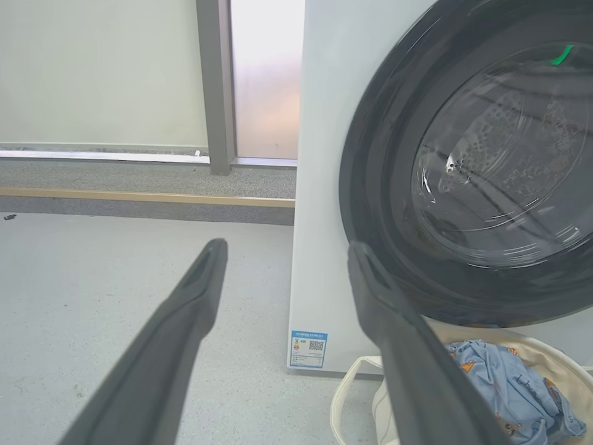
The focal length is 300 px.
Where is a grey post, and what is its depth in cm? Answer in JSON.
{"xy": [218, 153], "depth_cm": 116.9}
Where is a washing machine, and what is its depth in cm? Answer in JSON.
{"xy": [496, 155], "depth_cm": 39.8}
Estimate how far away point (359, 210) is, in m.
0.379
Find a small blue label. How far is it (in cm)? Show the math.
Location: (309, 342)
Edge pixels: (290, 348), (325, 351)
Apparent size = sqrt((325 - 290)^2 + (351 - 348)^2) = 35 px
Physical size: about 6.4 cm
Distance = focal length * physical size / apparent size = 300 * 6.4 / 35 = 54.9 cm
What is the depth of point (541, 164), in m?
0.404
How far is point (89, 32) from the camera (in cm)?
103.9
